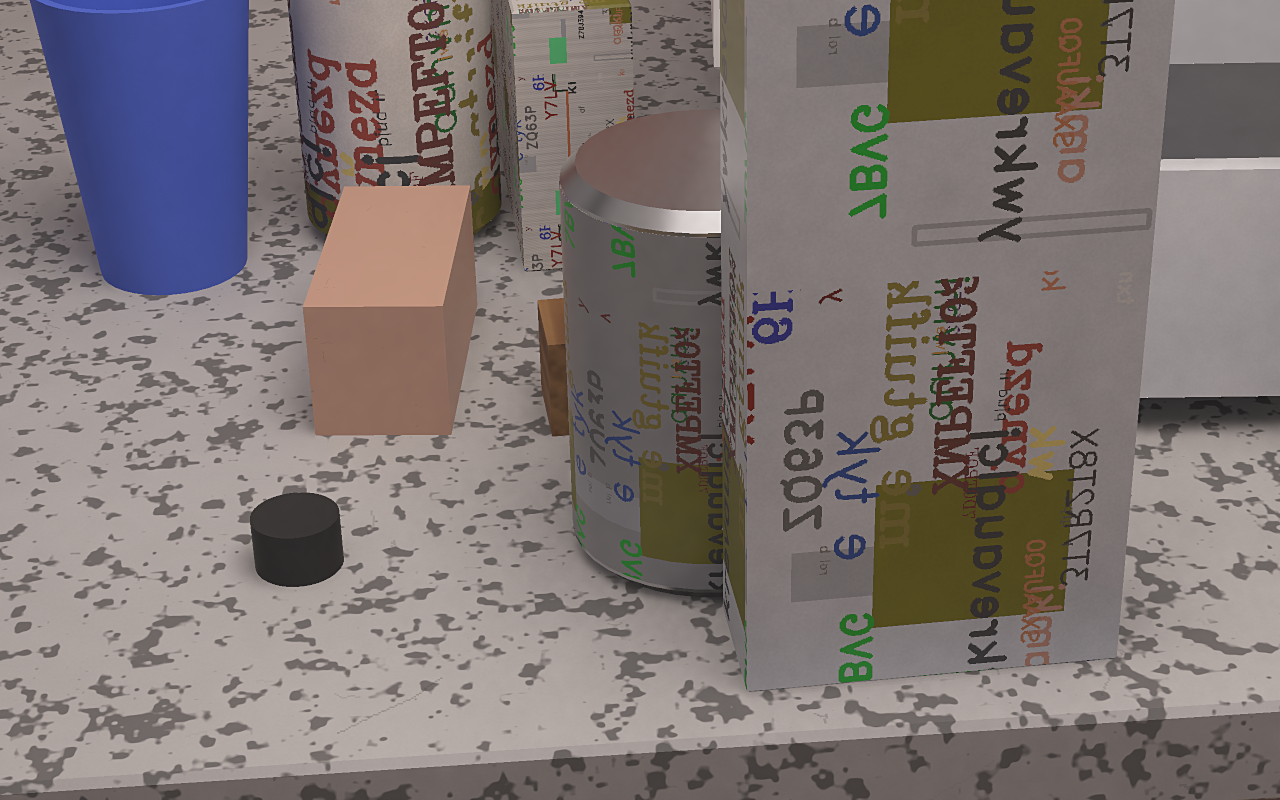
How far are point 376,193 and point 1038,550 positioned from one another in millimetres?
274

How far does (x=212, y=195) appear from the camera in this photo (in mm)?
779

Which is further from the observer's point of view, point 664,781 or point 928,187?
point 664,781

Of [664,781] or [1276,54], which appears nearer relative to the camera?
[664,781]

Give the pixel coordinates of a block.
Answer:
(392, 311)

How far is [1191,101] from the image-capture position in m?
0.880

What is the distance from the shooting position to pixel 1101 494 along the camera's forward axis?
571mm

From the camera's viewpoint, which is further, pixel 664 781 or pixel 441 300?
pixel 441 300

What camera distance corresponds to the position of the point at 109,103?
752 millimetres

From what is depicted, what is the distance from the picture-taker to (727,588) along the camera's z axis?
606 mm

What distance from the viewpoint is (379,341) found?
2.261 ft

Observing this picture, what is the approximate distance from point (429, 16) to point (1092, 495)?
30.6cm

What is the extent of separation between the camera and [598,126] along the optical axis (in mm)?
779

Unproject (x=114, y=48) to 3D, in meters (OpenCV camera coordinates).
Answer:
(-0.163, -0.109, 0.740)

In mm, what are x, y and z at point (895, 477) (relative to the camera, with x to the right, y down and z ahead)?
(60, 18, 561)

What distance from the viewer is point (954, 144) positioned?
1.714 feet

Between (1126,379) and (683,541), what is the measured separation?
0.123 meters

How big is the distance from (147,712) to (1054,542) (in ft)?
0.737
